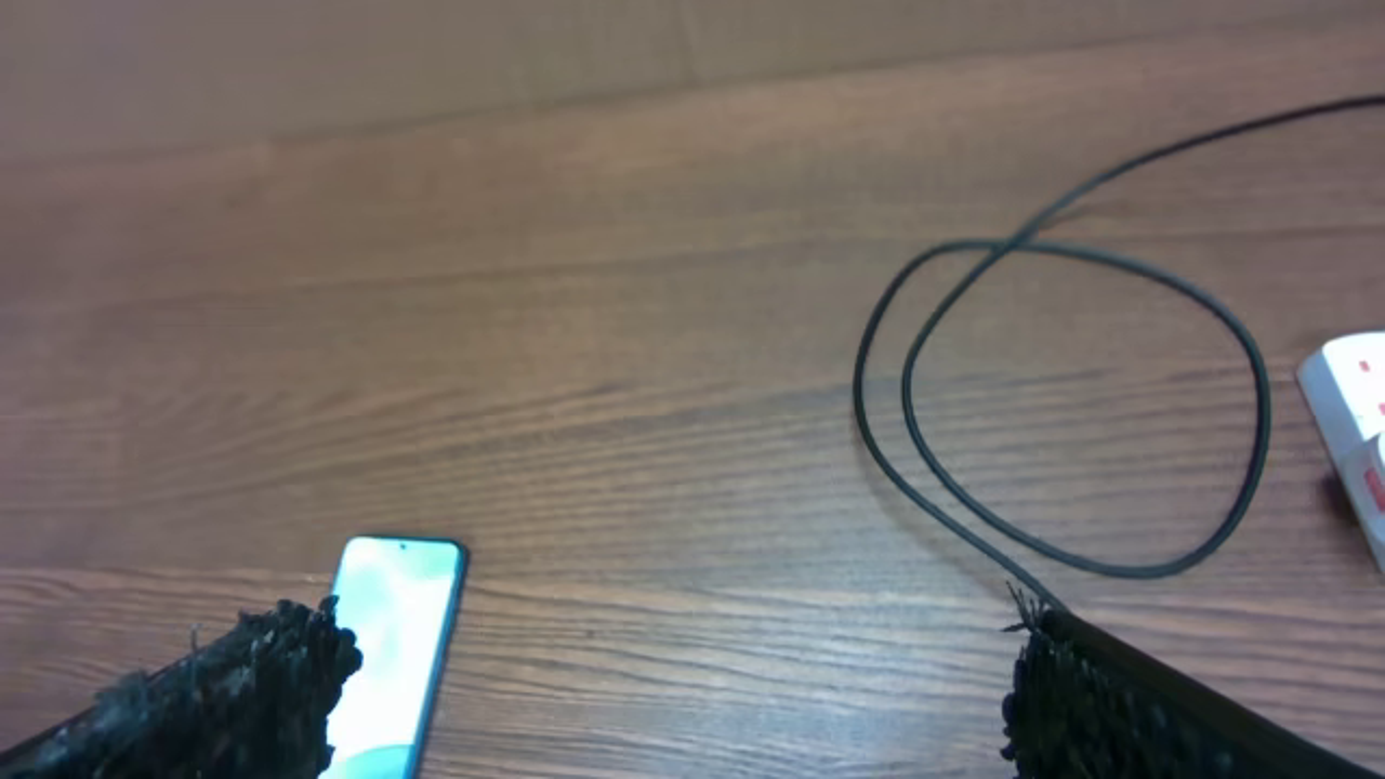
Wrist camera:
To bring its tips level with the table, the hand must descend 26 centimetres.
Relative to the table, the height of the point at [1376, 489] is 4 centimetres.
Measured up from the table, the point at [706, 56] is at 2 centimetres.
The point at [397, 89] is 3 centimetres above the table.
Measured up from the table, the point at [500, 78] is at 3 centimetres.
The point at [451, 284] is 0 centimetres above the table.
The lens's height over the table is 36 centimetres.
